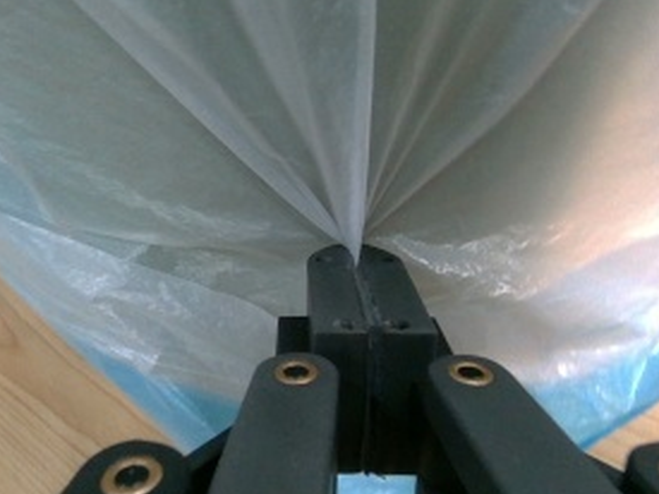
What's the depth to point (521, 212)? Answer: About 0.125m
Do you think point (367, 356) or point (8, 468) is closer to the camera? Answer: Point (367, 356)
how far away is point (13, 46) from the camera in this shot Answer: About 0.103m
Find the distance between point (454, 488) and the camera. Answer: About 0.070m
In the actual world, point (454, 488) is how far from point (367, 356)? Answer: About 0.021m
